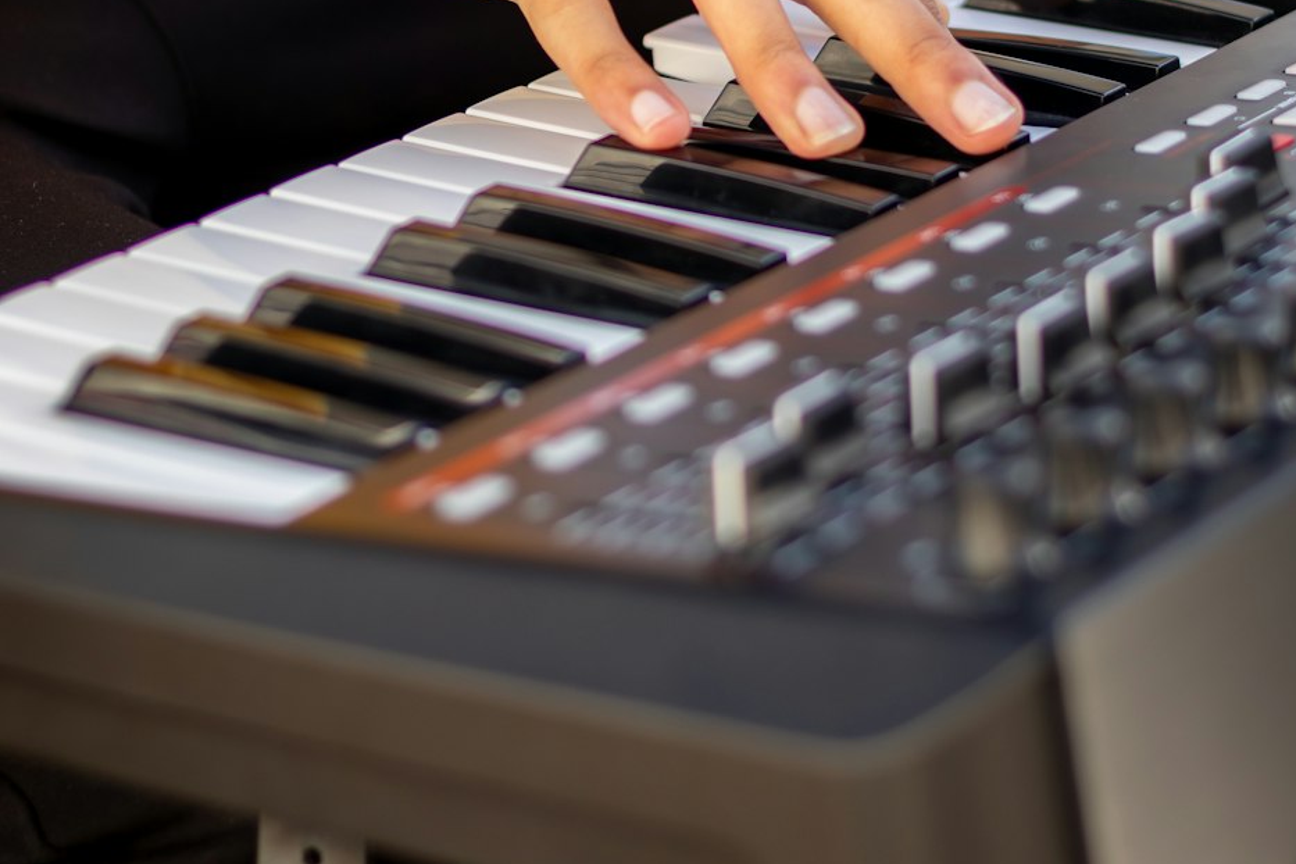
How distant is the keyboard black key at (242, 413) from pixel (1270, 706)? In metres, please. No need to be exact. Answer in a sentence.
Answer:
Measured in 3D, the distance from pixel (1270, 706) to the keyboard black key at (242, 413) is 0.19 meters.
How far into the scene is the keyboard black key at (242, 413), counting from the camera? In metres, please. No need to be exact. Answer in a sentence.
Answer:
The depth of the keyboard black key at (242, 413) is 0.75 meters.
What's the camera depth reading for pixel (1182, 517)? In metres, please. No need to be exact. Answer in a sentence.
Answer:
Relative to the camera, pixel (1182, 517) sits at a depth of 0.69 meters.
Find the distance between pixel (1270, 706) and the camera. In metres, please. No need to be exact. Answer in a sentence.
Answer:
The camera is separated from pixel (1270, 706) by 0.69 meters.
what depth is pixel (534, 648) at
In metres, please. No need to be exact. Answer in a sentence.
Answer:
The camera sees pixel (534, 648) at a depth of 0.68 meters.
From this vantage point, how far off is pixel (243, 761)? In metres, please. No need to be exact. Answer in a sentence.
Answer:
By my estimate, pixel (243, 761) is 0.71 meters from the camera.
